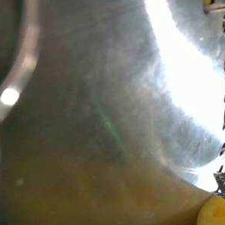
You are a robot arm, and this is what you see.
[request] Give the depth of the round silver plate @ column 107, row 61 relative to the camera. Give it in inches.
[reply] 2.1 in or so.
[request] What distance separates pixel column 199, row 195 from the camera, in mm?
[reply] 79 mm.
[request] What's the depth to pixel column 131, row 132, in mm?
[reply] About 59 mm.
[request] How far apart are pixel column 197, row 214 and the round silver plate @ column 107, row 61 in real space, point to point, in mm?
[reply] Estimated: 49 mm.
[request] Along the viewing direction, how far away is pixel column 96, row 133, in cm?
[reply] Around 5.6 cm.
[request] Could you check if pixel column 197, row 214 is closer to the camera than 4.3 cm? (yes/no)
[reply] No.
